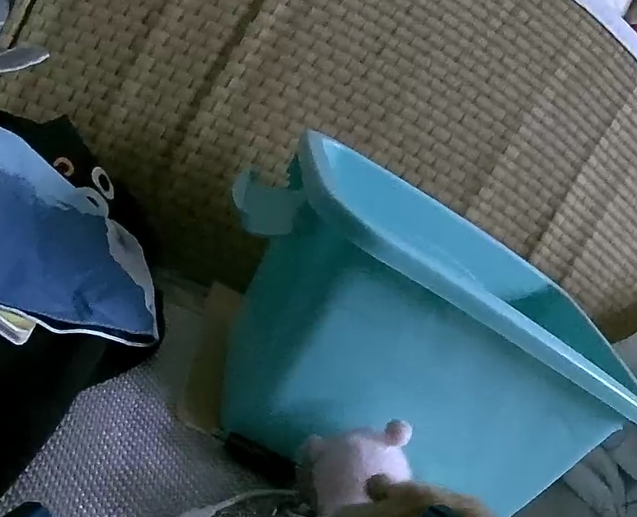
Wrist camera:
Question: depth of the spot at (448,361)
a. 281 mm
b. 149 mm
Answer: a

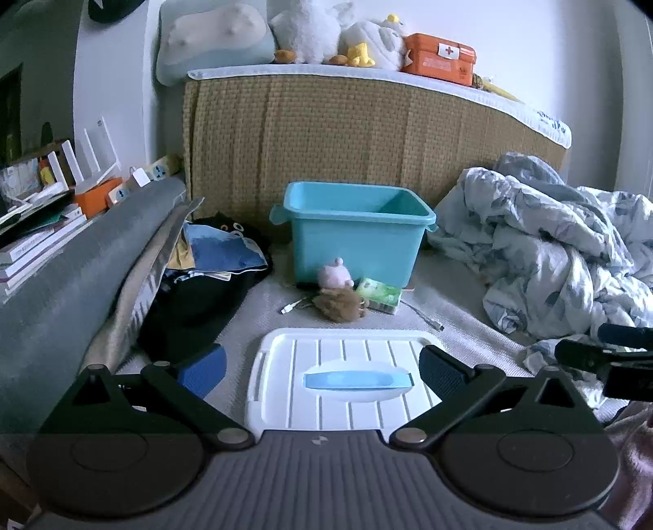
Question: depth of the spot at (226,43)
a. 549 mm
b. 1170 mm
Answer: a

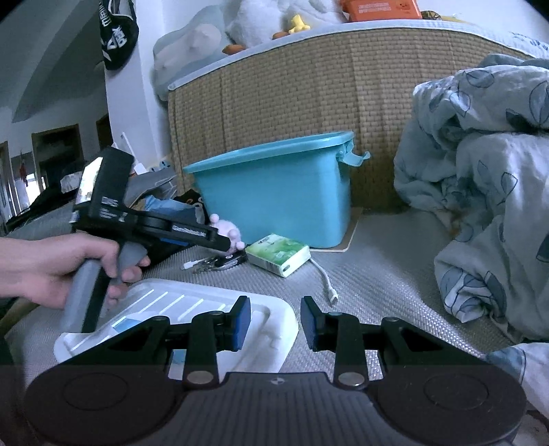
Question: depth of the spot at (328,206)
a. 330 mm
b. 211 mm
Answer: a

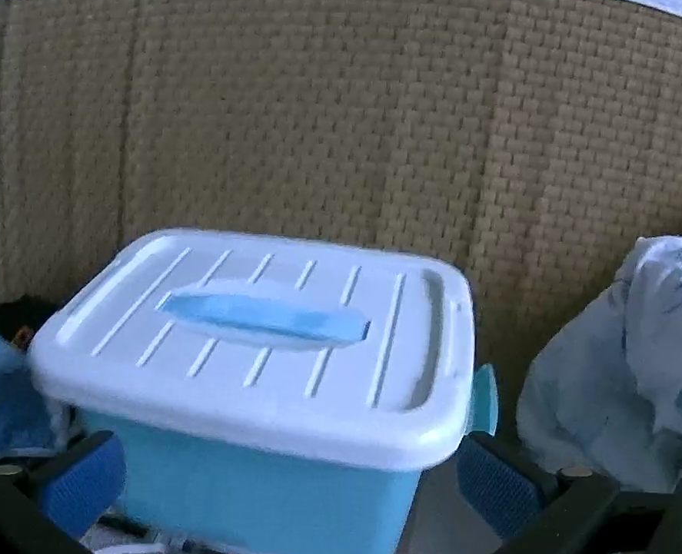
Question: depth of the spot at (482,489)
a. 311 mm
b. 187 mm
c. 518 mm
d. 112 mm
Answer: d

